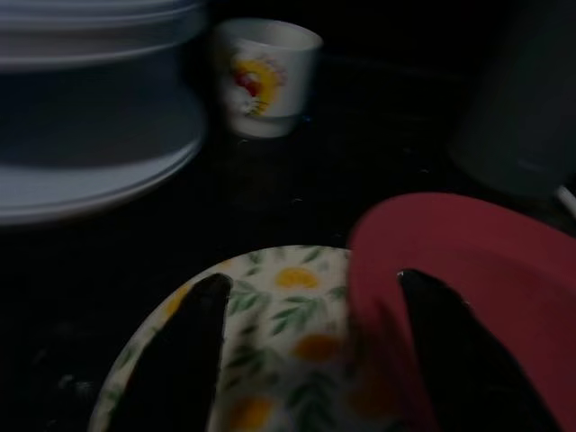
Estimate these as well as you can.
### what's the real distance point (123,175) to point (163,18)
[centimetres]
9.5

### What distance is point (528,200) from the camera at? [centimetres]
33.7

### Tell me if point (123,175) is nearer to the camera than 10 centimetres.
no

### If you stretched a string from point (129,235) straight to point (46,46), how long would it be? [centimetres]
10.3

